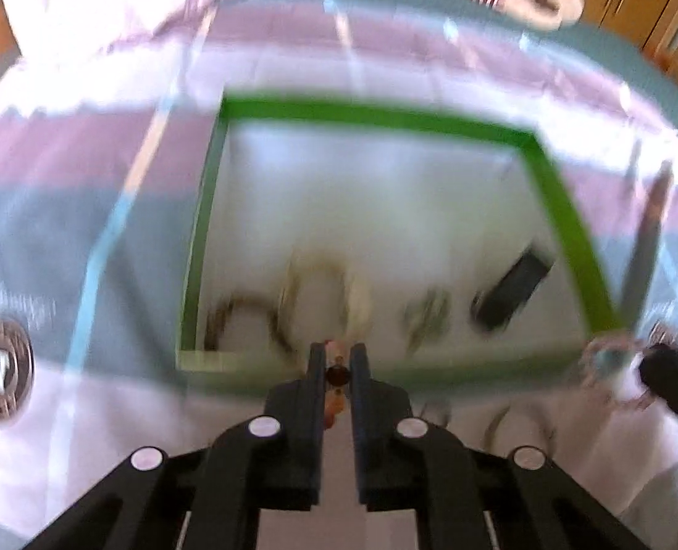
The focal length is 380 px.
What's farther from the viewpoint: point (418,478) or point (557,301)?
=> point (557,301)
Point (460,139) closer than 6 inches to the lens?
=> no
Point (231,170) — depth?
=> 11.8 inches
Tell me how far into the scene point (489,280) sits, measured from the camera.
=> 11.6 inches
